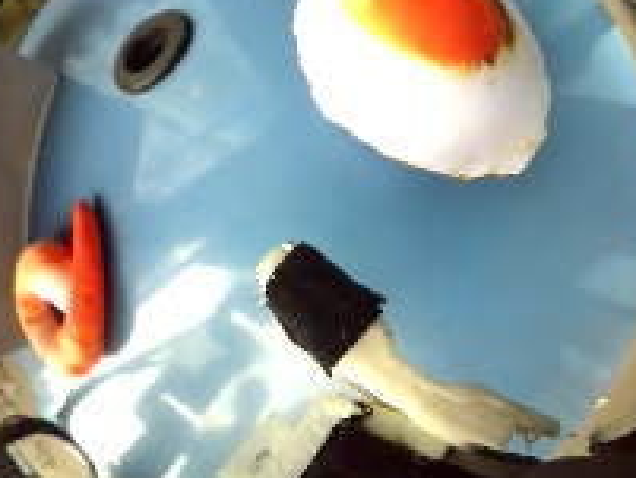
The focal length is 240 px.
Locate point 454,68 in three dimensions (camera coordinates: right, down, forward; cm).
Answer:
(4.4, -5.2, 5.7)

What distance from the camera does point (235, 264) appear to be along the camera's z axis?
5.00 inches

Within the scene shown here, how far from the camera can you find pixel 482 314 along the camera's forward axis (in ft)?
0.395

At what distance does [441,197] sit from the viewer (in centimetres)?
11.5

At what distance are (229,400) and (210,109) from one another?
0.606 ft

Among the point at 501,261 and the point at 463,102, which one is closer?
the point at 463,102

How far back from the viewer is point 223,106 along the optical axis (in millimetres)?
119

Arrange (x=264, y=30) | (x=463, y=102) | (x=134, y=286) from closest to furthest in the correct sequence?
(x=463, y=102) < (x=264, y=30) < (x=134, y=286)

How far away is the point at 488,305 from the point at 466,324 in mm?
17

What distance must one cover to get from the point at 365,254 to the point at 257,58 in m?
0.129

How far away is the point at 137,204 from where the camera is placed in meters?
0.130

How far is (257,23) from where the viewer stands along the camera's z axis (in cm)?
11.2

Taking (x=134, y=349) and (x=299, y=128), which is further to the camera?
(x=134, y=349)

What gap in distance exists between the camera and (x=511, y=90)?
5.6 centimetres

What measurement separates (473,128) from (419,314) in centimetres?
9.5

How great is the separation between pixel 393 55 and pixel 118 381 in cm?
27.8

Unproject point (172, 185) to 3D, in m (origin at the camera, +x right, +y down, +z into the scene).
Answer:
(-0.087, -0.030, 0.126)

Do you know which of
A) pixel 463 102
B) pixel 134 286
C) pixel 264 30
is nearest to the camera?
pixel 463 102

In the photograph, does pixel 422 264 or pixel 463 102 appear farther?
pixel 422 264

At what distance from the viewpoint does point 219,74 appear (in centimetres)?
11.7

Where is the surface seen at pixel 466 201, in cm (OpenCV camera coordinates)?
(7.9, -1.8, 11.4)

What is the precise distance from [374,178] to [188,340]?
14.6cm

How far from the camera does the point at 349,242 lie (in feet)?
0.398
